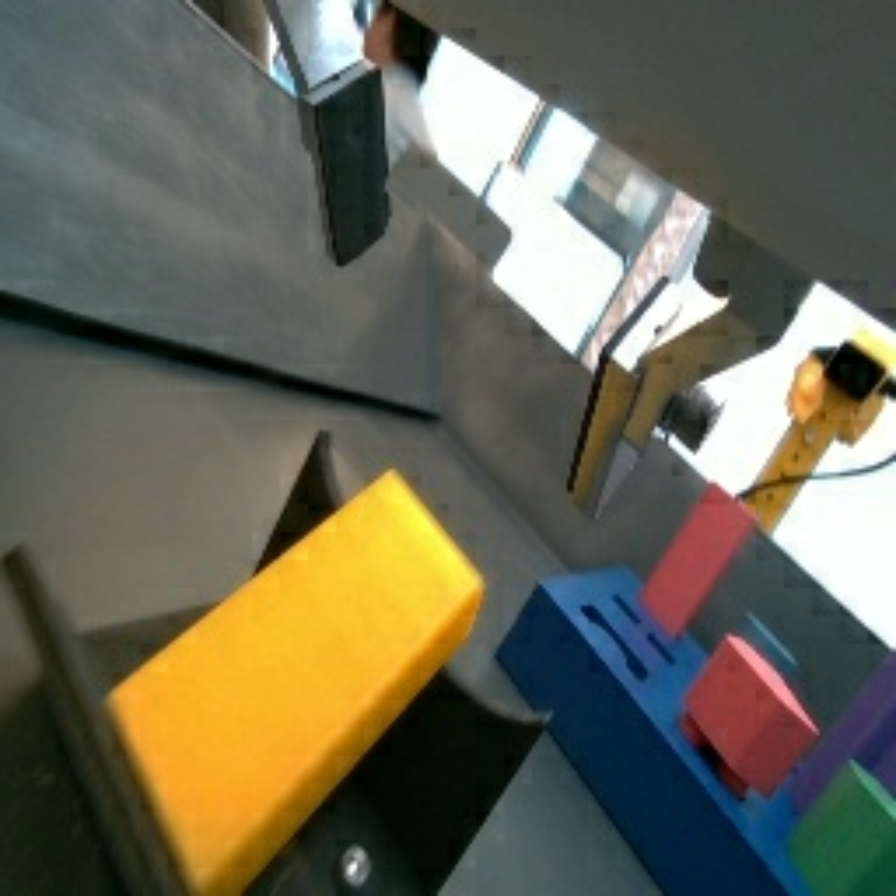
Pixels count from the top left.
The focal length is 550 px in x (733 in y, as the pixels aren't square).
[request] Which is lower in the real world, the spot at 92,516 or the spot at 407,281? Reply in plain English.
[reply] The spot at 92,516 is lower.
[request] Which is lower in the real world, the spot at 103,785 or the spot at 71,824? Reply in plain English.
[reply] It's the spot at 71,824.
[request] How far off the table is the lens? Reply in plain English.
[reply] It's 15.2 centimetres up.
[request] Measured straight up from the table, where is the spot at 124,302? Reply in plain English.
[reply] It's 1.9 centimetres up.
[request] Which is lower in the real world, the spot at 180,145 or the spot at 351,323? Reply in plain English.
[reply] It's the spot at 351,323.
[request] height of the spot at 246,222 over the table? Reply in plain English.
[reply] It's 6.9 centimetres up.
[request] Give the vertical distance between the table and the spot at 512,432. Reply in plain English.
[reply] It's 5.1 centimetres up.
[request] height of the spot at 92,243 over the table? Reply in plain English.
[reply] It's 3.5 centimetres up.
